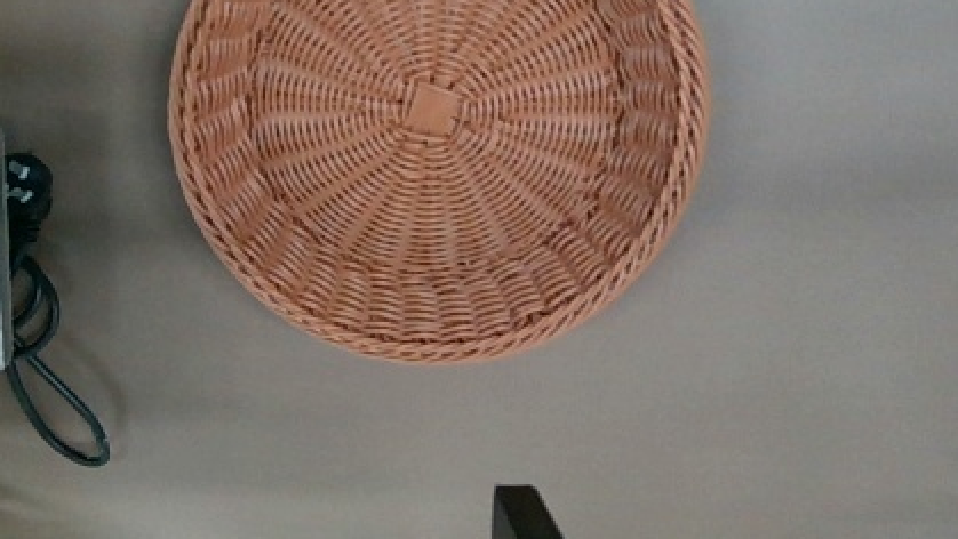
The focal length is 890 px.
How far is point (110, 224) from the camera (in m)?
0.577
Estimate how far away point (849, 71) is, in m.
0.520
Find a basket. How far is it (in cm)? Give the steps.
Location: (442, 76)
Opposite edges: (170, 101), (707, 101)
Span in pixels = 707 − 170 = 537 px
Real span ≈ 29.0 cm
Depth = focal length × real span ÷ span in pixels = 890 × 29.0 ÷ 537 = 48.1 cm
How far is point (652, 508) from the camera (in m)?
0.630
